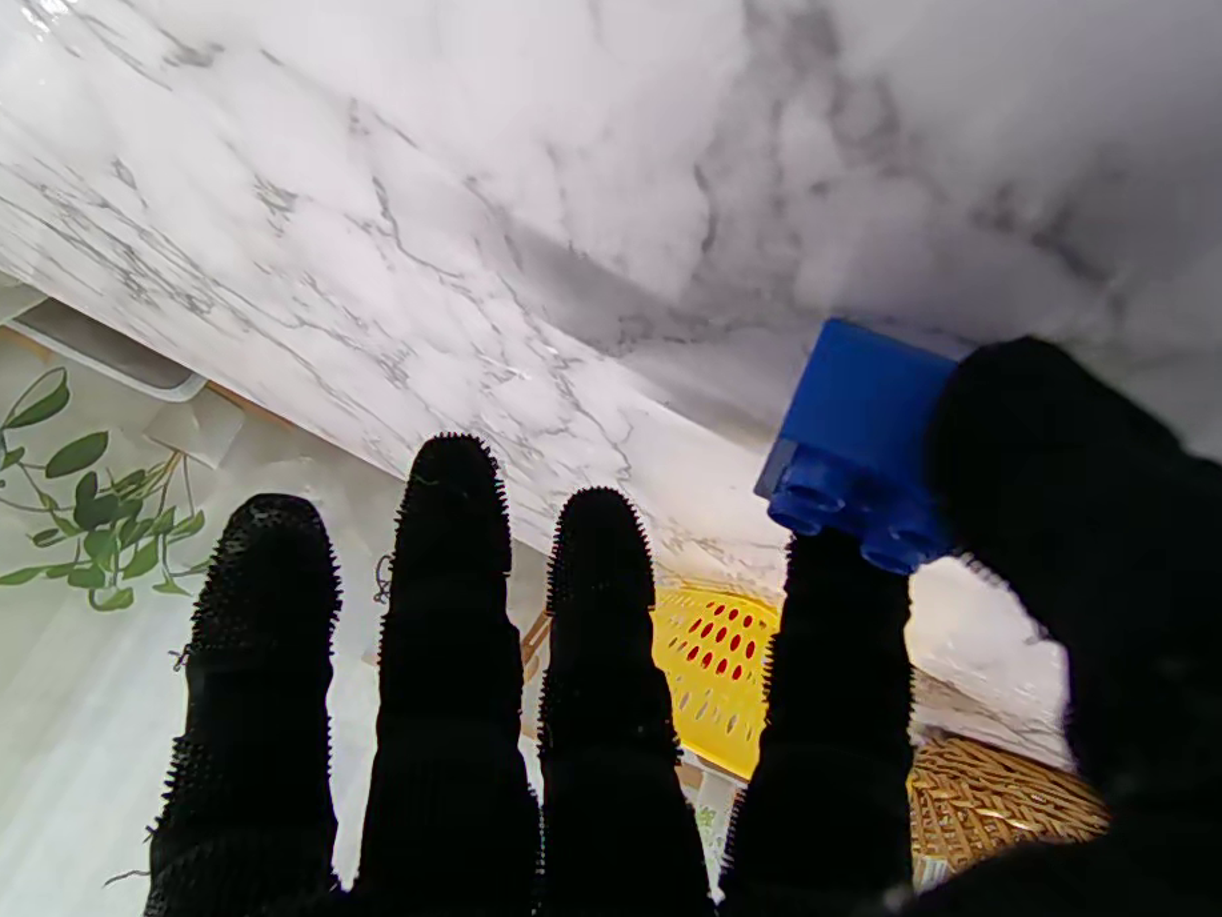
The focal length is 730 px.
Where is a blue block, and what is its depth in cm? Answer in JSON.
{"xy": [857, 433], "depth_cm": 8.8}
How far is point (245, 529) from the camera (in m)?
0.101
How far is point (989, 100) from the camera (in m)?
0.063
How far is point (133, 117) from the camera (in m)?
0.151
